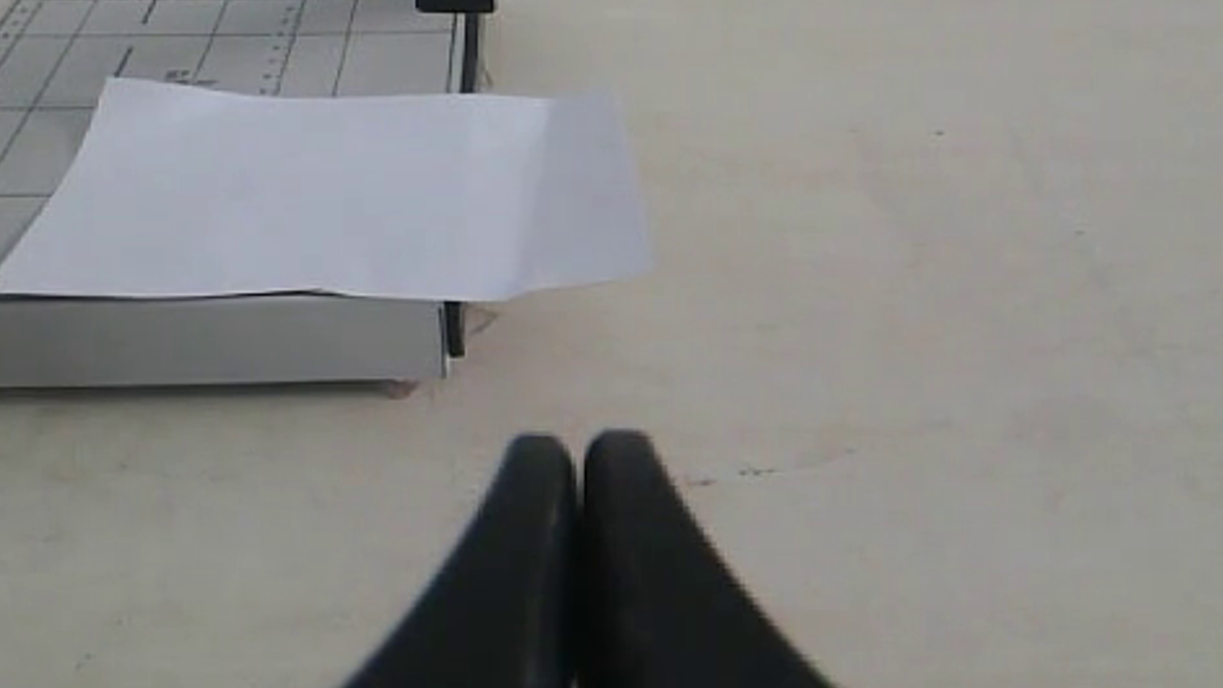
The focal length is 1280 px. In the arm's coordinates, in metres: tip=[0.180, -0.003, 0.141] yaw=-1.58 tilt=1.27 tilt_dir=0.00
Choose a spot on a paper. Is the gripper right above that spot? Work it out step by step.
Paper: at (196, 190)
Where the gripper would land: below the picture
Error right in the picture ≈ -0.119 m
Error up in the picture ≈ 0.241 m
Picture right, in the arm's axes = (cos(yaw), sin(yaw)) = (cos(-1.58), sin(-1.58)) = (-0.009, -1.000)
Picture up, in the arm's axes = (-sin(yaw), cos(yaw)) = (1.000, -0.009)
Move = error right * picture right + error up * picture up = -0.119 * (-0.009, -1.000) + 0.241 * (1.000, -0.009) = (0.242, 0.117) m
New position = tip + move = (0.180, -0.003) + (0.242, 0.117) = (0.422, 0.114) m
Length of the move = sqrt(0.242^2 + 0.117^2) = 0.269 m
Lined up (within 0.02 m)? 0.269 >= 0.02, so no
